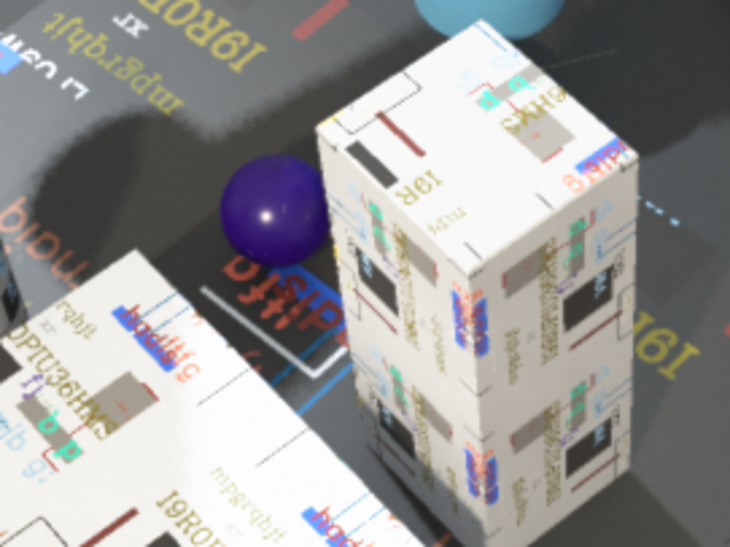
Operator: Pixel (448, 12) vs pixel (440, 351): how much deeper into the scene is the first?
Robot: Approx. 8.4 in.
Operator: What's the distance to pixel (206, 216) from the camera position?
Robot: Approx. 34.1 in.
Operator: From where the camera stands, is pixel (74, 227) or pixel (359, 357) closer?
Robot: Pixel (359, 357).
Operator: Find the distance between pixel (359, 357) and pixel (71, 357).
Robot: Approx. 3.8 in.
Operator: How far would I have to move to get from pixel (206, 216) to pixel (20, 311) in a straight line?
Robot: Approx. 3.8 in.
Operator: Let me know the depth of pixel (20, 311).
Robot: Approx. 31.4 in.
